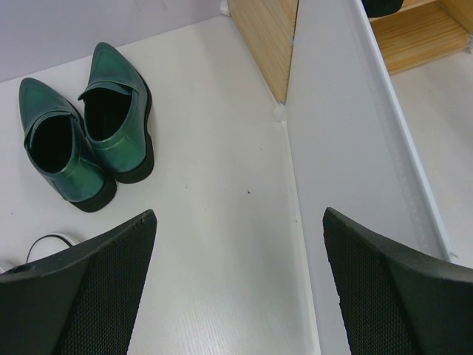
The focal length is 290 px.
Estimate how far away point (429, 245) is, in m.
0.120
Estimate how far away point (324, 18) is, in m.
0.259
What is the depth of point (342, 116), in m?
0.226
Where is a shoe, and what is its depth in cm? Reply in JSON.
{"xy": [56, 146], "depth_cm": 44.9}
